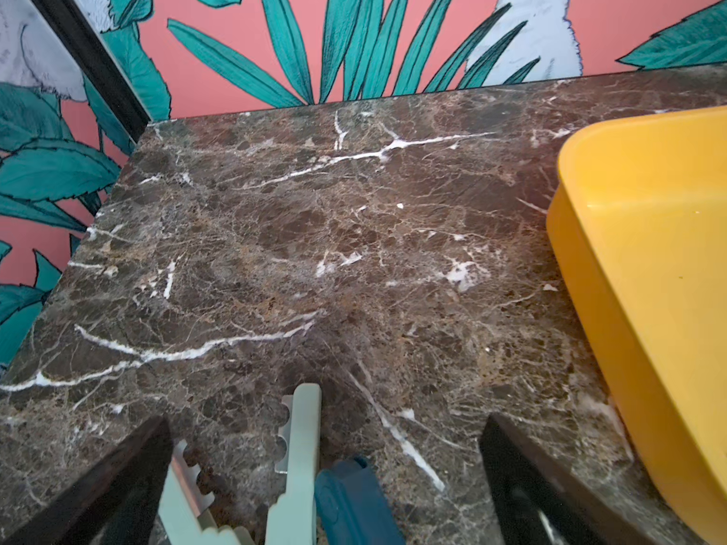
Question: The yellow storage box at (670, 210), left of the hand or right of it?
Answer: right

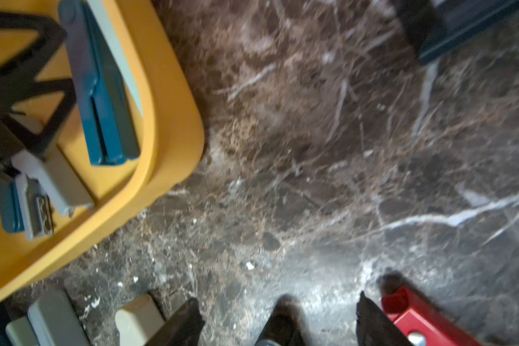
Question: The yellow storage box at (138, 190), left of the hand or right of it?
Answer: left

